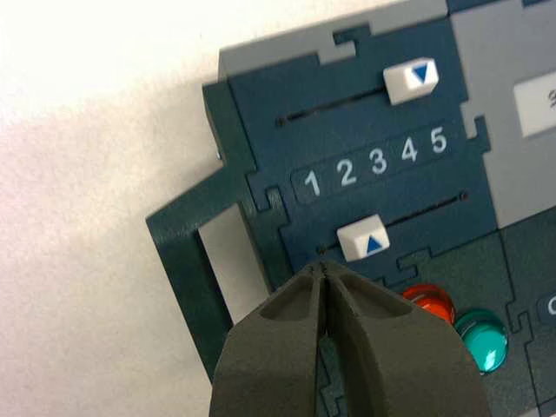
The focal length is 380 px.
distance camera the bottom slider at <364, 237>
Answer in a sentence.
The distance from the camera to the bottom slider at <364, 237> is 15.0 cm.

Depth reading at the point at <77, 131>? Answer in a sentence.
The image puts the point at <77, 131> at a depth of 22.0 cm.

Let me know the depth of the point at <530, 211>. Tell me briefly.
The point at <530, 211> sits 17.6 cm from the camera.

Camera-to-point at <342, 128> range? Answer in a sentence.
The distance between the lens and the point at <342, 128> is 15.6 cm.

How far from the point at <306, 315> is the bottom slider at <364, 237>? Answer in a sentence.
The bottom slider at <364, 237> and the point at <306, 315> are 6.6 cm apart.

Would the point at <504, 144> be more than 10 cm from the camera in this shot?
Yes

Okay, the point at <135, 354> versus the point at <320, 191>: which one's closer to the camera? Answer in a sentence.
Of the point at <135, 354> and the point at <320, 191>, the one in front from the camera's view is the point at <320, 191>.

Tell me the distance between the point at <504, 144> and the point at <342, 128>. Answer in a sentence.
From the point at <504, 144> to the point at <342, 128> it is 8.0 cm.

